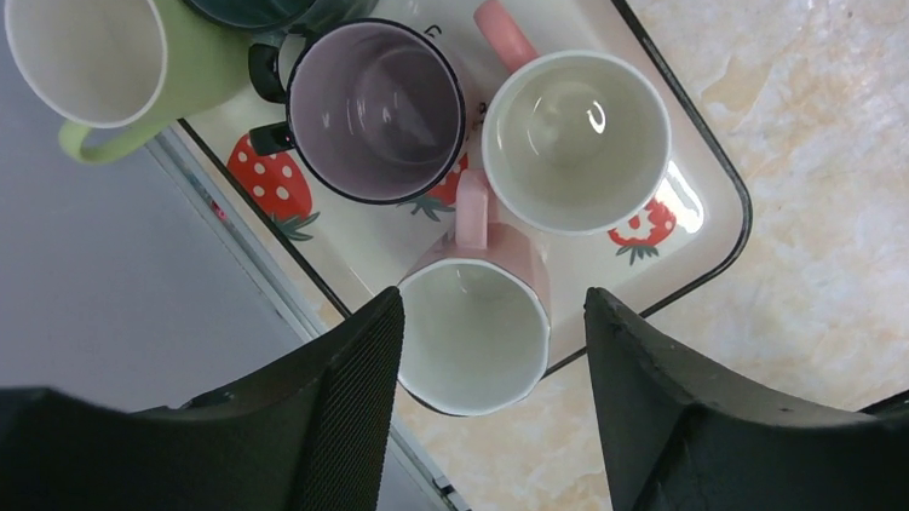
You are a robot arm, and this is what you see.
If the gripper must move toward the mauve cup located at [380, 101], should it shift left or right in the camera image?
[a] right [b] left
[b]
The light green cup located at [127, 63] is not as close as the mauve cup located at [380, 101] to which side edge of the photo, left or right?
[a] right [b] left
[a]
